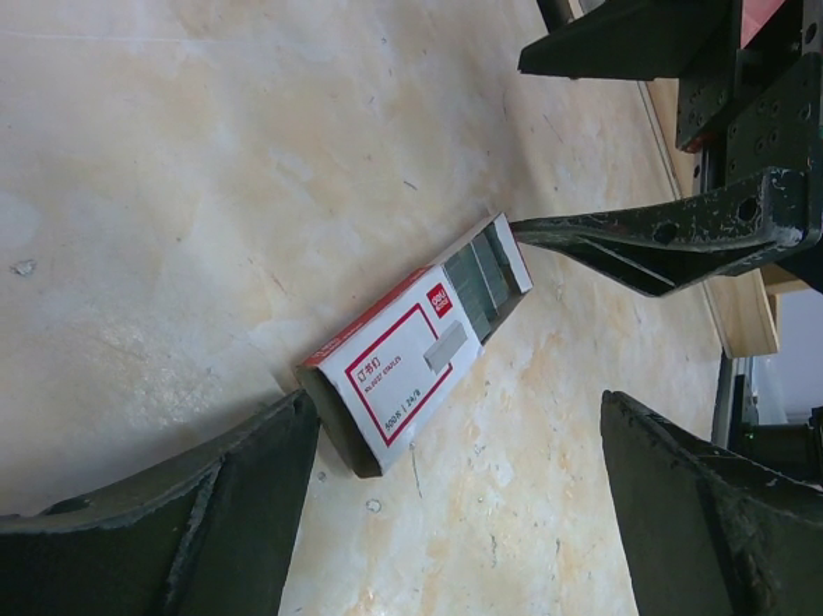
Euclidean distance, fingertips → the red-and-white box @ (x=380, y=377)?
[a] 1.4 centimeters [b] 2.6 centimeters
b
